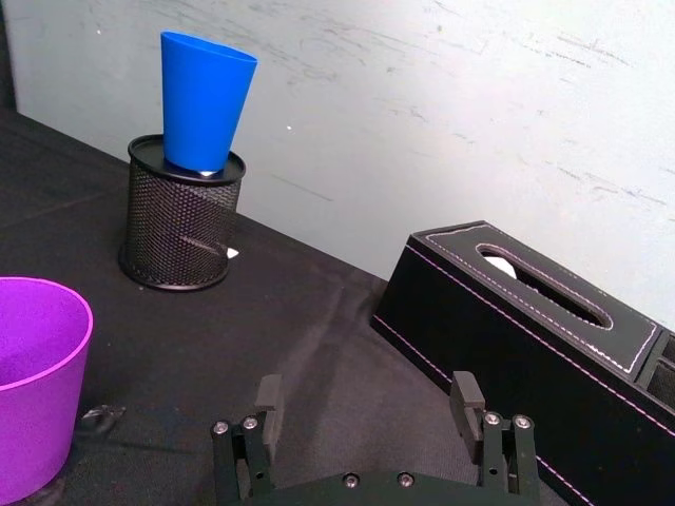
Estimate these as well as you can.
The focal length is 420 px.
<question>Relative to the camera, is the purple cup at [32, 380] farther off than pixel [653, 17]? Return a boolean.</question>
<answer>false</answer>
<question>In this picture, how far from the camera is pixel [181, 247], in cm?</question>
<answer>The depth is 30.8cm.</answer>
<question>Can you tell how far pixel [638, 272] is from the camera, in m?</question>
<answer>It's roughly 0.597m from the lens.</answer>
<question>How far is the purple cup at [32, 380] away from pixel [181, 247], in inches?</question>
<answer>The distance is about 7.1in.</answer>
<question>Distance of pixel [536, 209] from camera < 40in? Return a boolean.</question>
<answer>true</answer>
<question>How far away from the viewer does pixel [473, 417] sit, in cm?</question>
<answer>It's about 14.1cm away.</answer>
